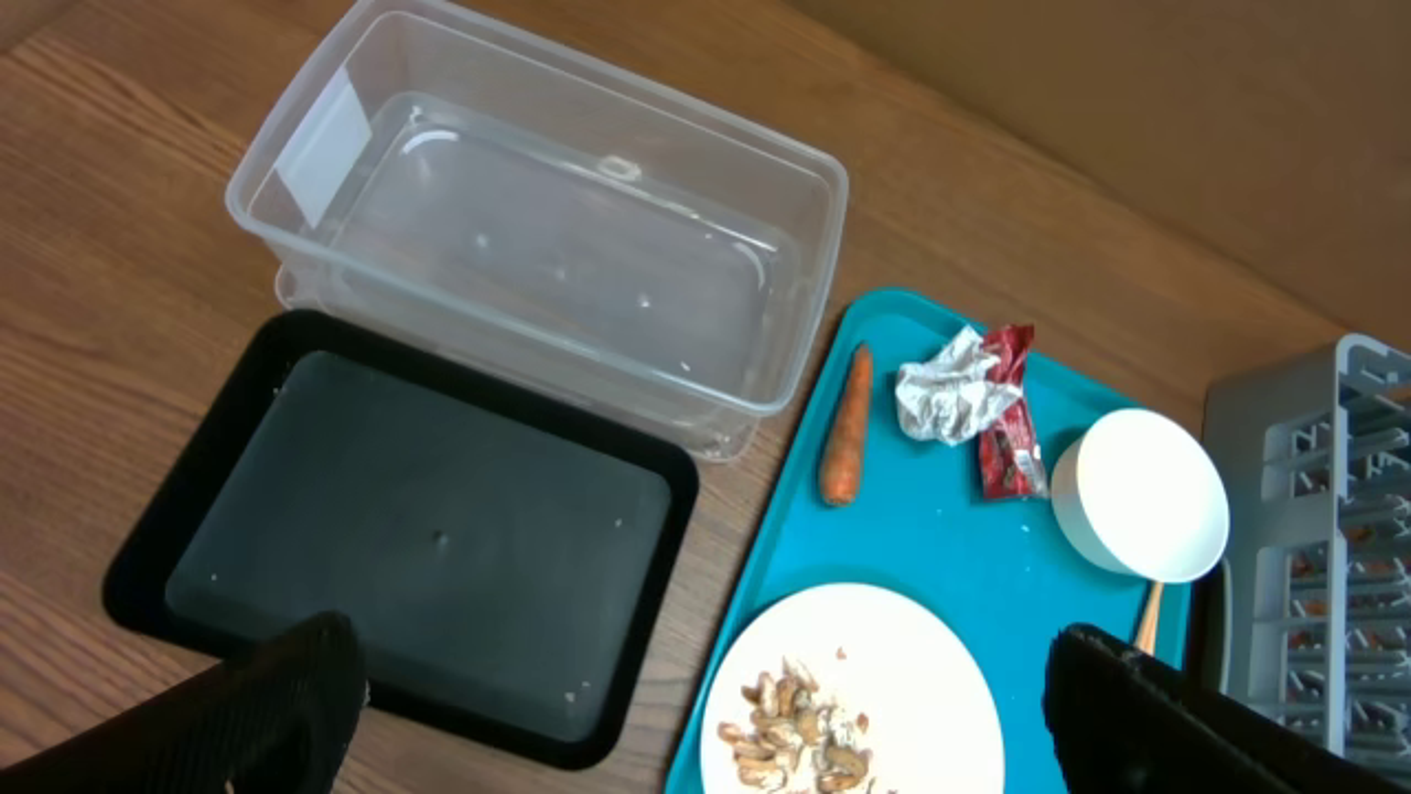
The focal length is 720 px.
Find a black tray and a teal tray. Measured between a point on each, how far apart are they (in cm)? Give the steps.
Black tray: pixel (437, 506), depth ≈ 42.8 cm
Teal tray: pixel (973, 554), depth ≈ 49.7 cm
Difference across the image ≈ 34.9 cm
Depth difference = 49.7 - 42.8 = 6.9 cm
Total distance = √(difference across the image² + depth difference²) = √(34.9² + 6.9²) = 35.6 cm
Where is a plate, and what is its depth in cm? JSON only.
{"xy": [878, 651], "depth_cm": 45.4}
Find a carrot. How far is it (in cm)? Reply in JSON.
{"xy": [841, 473], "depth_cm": 47.0}
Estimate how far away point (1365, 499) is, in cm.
49.5
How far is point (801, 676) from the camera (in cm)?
43.8
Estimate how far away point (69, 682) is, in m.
0.36
